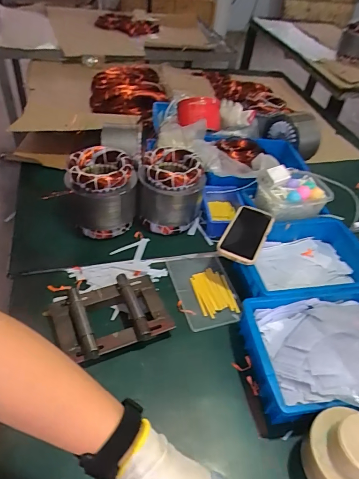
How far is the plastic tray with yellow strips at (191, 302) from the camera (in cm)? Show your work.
Edge pixels: (191, 258), (216, 327)
Actual span ≈ 15.4 cm
Apparent span = √((216 - 191)² + (327 - 258)²) = 73 px
Focal length ≈ 360 px
Distance from the camera = focal length × actual span / apparent span = 360 × 15.4 / 73 = 75.9 cm
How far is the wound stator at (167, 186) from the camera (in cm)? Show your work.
Edge pixels: (167, 147), (167, 235)
Actual span ≈ 20.7 cm
Apparent span = 235 - 147 = 88 px
Distance from the camera = focal length × actual span / apparent span = 360 × 20.7 / 88 = 84.7 cm
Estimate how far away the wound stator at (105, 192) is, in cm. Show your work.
Edge pixels: (100, 145), (100, 239)
Actual span ≈ 21.1 cm
Apparent span = 239 - 145 = 94 px
Distance from the camera = focal length × actual span / apparent span = 360 × 21.1 / 94 = 80.8 cm
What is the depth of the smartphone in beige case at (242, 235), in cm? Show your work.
Edge pixels: (258, 209), (232, 260)
Actual span ≈ 12.0 cm
Apparent span = √((258 - 232)² + (260 - 209)²) = 57 px
Distance from the camera = focal length × actual span / apparent span = 360 × 12.0 / 57 = 75.8 cm
